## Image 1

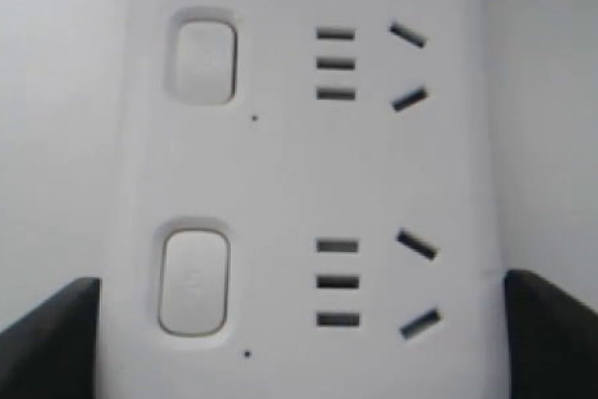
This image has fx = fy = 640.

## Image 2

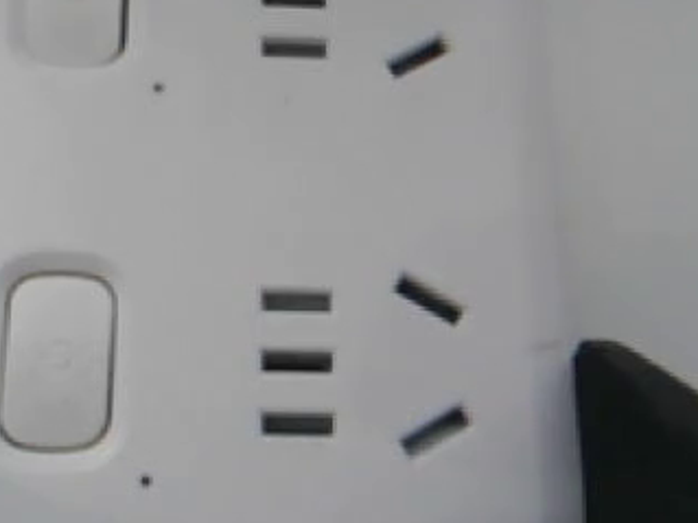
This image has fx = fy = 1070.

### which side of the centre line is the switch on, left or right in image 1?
left

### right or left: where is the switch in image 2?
left

